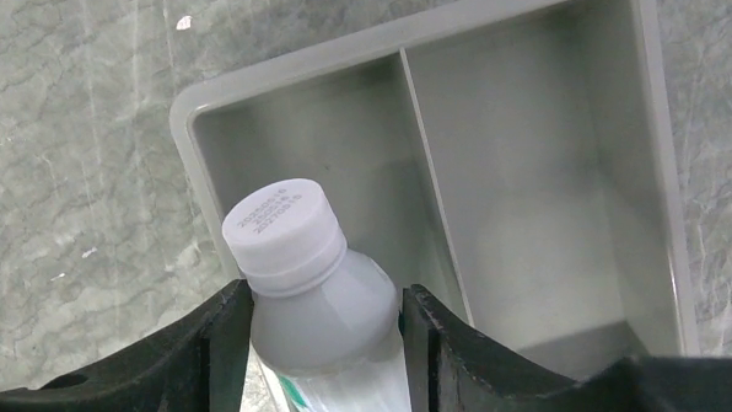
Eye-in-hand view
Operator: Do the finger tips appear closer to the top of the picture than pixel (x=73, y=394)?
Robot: yes
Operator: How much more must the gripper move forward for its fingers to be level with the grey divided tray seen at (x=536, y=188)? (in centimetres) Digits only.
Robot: 4.7
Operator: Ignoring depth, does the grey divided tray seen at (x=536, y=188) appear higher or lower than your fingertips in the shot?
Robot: higher
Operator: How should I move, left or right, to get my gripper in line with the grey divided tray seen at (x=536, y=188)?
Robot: right
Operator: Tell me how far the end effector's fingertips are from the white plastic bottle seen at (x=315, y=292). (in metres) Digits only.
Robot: 0.017
